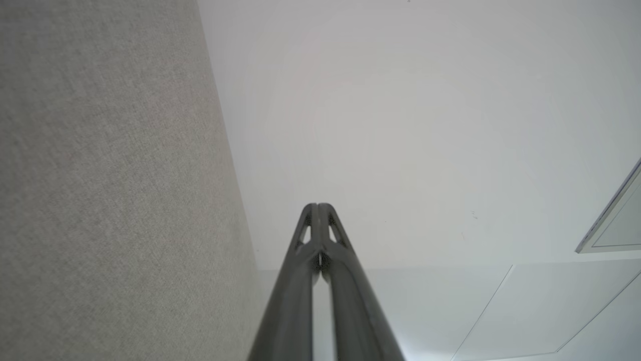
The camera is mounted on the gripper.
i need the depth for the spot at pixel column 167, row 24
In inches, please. 9.4
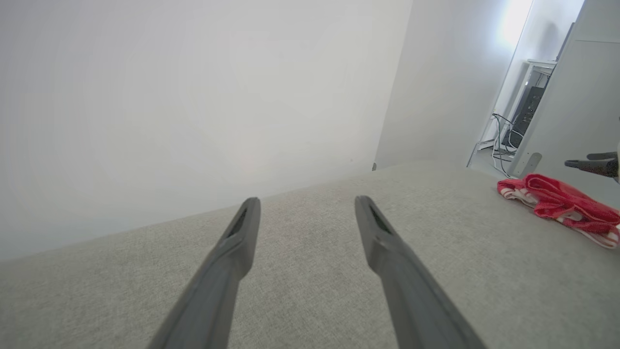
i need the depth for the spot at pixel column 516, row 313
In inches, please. 7.6
